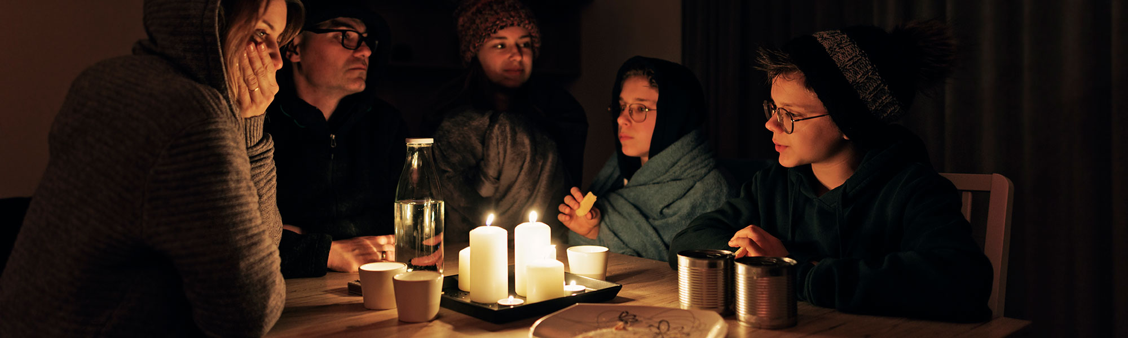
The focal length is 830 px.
Width-wise, the white pillar candle located at (488, 263) comes in at 0.06 m.
Relative to the camera, the metal tin can located at (766, 292) sits at a depth of 1.15 m.
The larger object between the white pillar candle located at (488, 263) and the black metal tray turns out to be the black metal tray.
